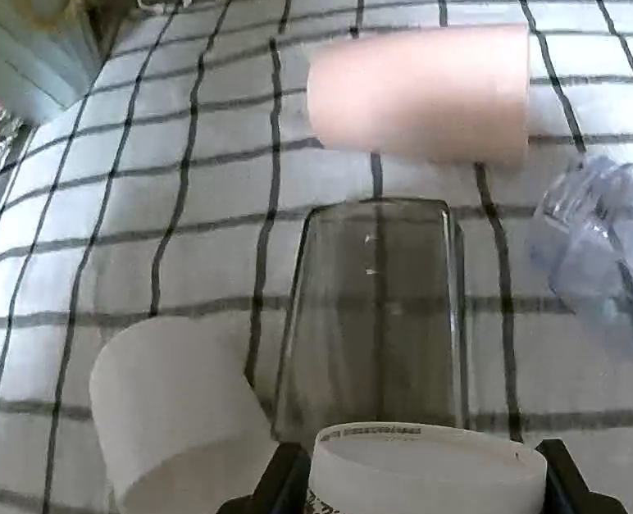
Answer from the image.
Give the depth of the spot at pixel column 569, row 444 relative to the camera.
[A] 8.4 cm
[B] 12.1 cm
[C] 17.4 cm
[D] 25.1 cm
C
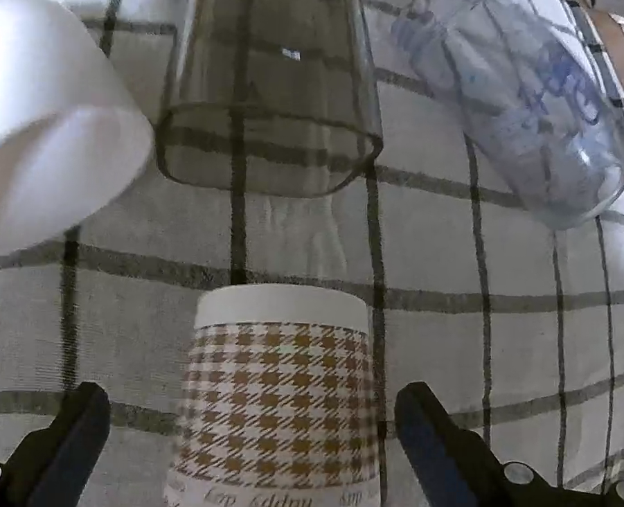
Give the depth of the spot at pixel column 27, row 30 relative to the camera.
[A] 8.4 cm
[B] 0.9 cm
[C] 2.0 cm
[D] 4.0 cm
A
